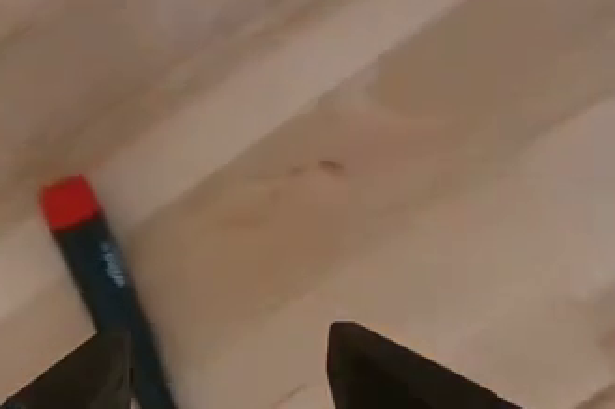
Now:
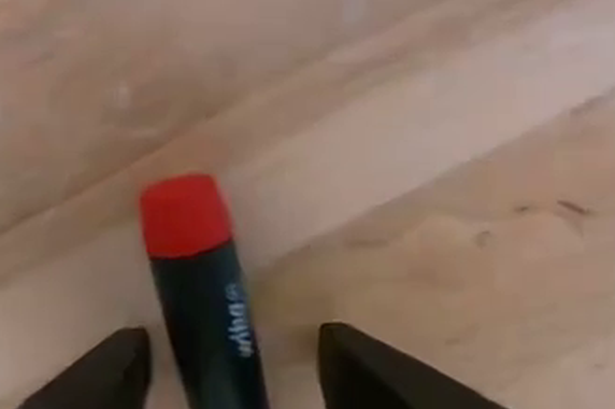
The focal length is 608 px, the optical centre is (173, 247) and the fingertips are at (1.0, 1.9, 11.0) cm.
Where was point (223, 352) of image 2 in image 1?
[105, 286]
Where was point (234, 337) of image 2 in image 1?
[109, 274]
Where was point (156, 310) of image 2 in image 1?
[67, 268]
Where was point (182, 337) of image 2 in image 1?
[79, 279]
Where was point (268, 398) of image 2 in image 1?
[147, 318]
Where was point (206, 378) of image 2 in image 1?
[98, 305]
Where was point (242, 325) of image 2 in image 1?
[113, 266]
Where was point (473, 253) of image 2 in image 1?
[271, 202]
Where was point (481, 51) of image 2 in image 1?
[250, 70]
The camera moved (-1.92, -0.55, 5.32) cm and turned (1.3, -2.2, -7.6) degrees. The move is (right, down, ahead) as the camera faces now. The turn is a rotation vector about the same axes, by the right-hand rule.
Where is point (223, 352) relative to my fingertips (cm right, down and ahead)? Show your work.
Match in image 1: (105, 286)
Lens distortion: small
Without the rotation = (105, 286) rotated by (-1.3, 2.2, 7.6) degrees = (123, 292)
Disparity in x = 123 - 223 = -100 px
Pixels from centre = 123 - 173 = -50 px
Depth = (focal length × move right - pixels from centre × move ahead) / disparity = (608 × (-1.92) - (-50) × 5.32) / (-100) = (-1167.36 - (-266)) / (-100) = -901.36 / (-100) = 9.0 cm
Right of the camera = (x - centre x) × depth / focal length = (223 - 173) × 9.0 / 608 = 0.7 cm
Down from the camera = (y - centre y) × depth / focal length = (352 - 247) × 9.0 / 608 = 1.6 cm
Offset = (right, down, depth) - fingertips = (0.7, 1.6, 9.0) - (1.0, 1.9, 11.0) = (-0.3, -0.3, -2.0) cm
Between the fingers? yes
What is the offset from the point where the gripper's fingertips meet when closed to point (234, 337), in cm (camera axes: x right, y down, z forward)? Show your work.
Match in image 1: (109, 274)
Lens distortion: small
Without the rotation = (109, 274) rotated by (-1.3, 2.2, 7.6) degrees = (128, 281)
Disparity in x = 128 - 234 = -106 px
Pixels from centre = 128 - 173 = -45 px
Depth = (focal length × move right - pixels from centre × move ahead) / disparity = (608 × (-1.92) - (-45) × 5.32) / (-106) = (-1167.36 - (-239.4)) / (-106) = -927.96 / (-106) = 8.8 cm
Right of the camera = (x - centre x) × depth / focal length = (234 - 173) × 8.8 / 608 = 0.9 cm
Down from the camera = (y - centre y) × depth / focal length = (337 - 247) × 8.8 / 608 = 1.3 cm
Offset = (right, down, depth) - fingertips = (0.9, 1.3, 8.8) - (1.0, 1.9, 11.0) = (-0.1, -0.6, -2.2) cm
Between the fingers? maybe
